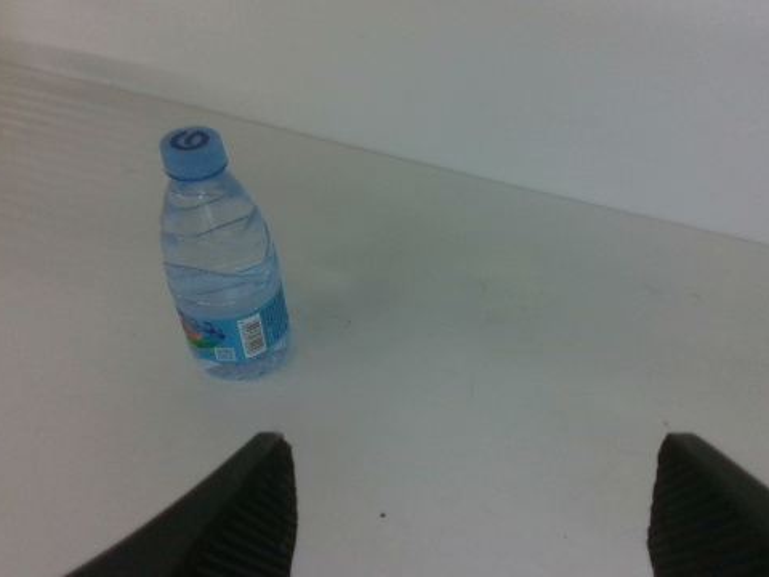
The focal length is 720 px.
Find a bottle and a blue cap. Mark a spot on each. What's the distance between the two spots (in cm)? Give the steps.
Bottle: pixel (221, 265), depth ≈ 41.4 cm
Blue cap: pixel (193, 143), depth ≈ 37.8 cm
Offset across the image ≈ 6.2 cm
Depth offset = 41.4 - 37.8 = 3.6 cm
Straight-line distance = √(offset across the image² + depth offset²) = √(6.2² + 3.6²) = 7.2 cm
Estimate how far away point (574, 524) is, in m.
0.410
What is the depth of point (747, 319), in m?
0.533
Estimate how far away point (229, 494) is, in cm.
9.2
